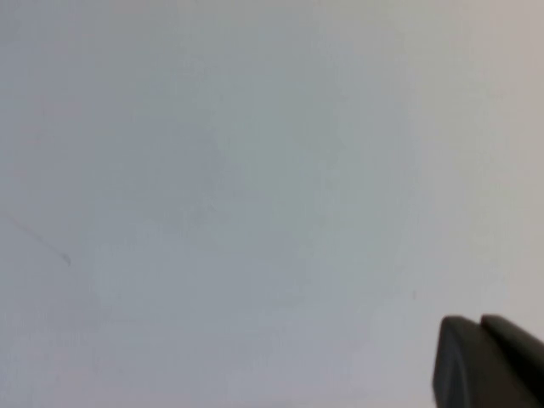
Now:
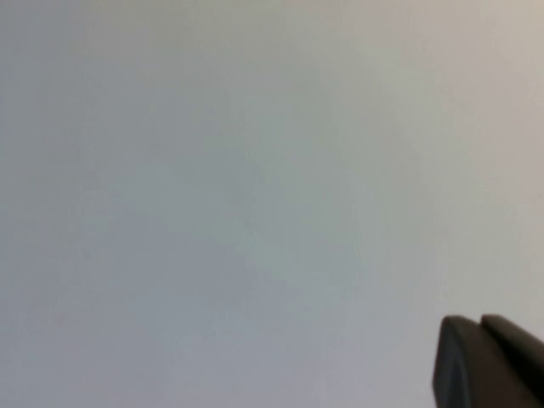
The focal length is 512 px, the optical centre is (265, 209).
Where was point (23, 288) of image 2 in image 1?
out of view
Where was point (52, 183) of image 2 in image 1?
out of view
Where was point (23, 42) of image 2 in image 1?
out of view
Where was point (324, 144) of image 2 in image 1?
out of view
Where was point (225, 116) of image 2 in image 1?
out of view
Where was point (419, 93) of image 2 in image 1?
out of view
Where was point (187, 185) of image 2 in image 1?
out of view
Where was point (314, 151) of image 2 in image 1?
out of view
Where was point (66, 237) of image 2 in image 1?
out of view
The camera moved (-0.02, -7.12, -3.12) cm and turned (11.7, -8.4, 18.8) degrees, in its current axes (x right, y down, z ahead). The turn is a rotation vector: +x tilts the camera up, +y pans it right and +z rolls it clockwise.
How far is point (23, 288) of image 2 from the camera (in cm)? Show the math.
Same point in image 1: out of view, so can't triangulate
Depth by eye ≈ 42.6 cm
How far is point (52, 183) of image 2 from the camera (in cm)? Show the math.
Same point in image 1: out of view, so can't triangulate
Depth by eye ≈ 42.1 cm
